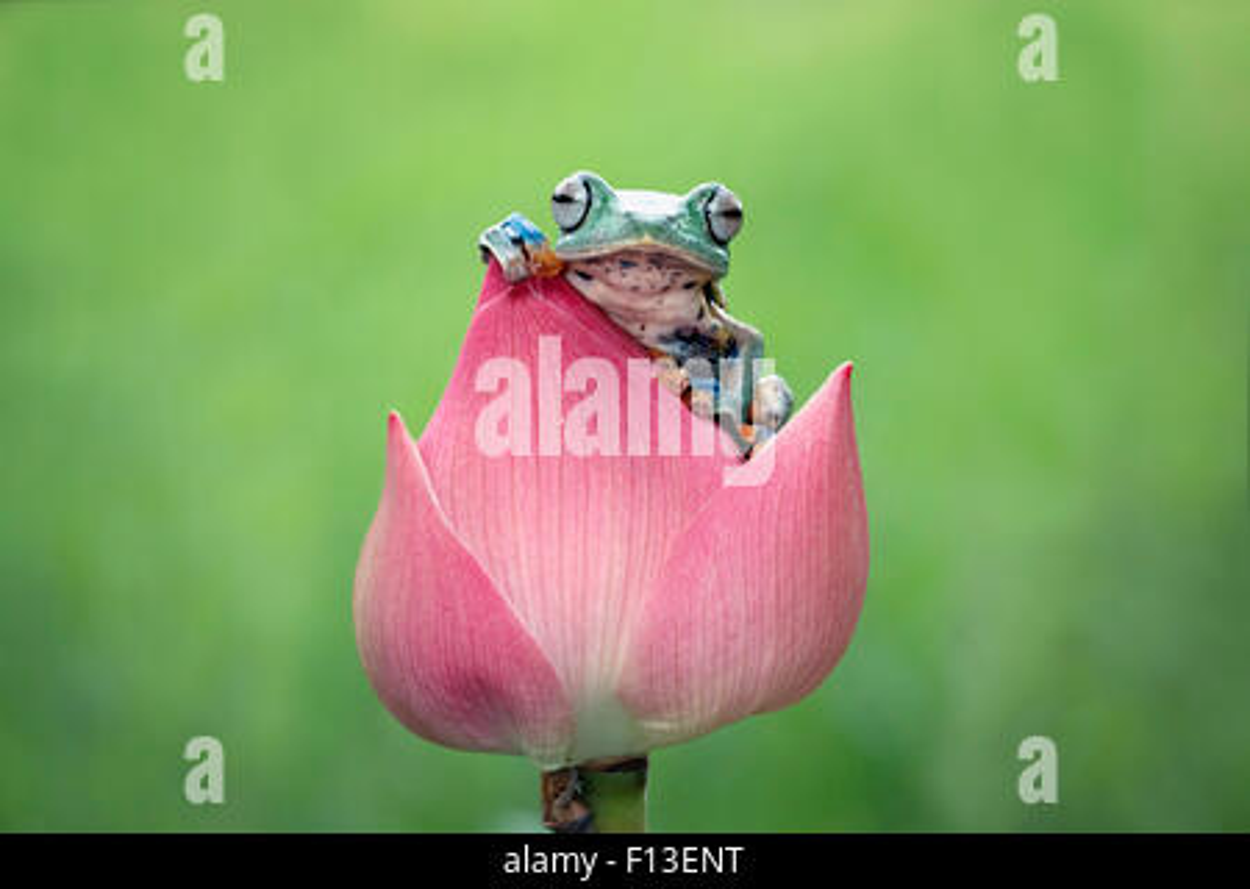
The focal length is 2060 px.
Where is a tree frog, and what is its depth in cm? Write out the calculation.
Pixel: (656, 290)
Edge pixels: (554, 193), (787, 412)
Apparent size = sqrt((787 - 554)**2 + (412 - 193)**2) = 320 px
True size ~ 4.9 cm
Depth = focal length * true size / apparent size = 2060 * 4.9 / 320 = 31.5 cm
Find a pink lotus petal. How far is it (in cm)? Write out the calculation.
Pixel: (565, 495)
Edge pixels: (526, 284), (615, 751)
Apparent size = sqrt((615 - 526)**2 + (751 - 284)**2) = 475 px
True size ~ 7.0 cm
Depth = focal length * true size / apparent size = 2060 * 7.0 / 475 = 30.4 cm
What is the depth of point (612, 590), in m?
0.30
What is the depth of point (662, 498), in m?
0.30
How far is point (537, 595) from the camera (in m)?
0.30
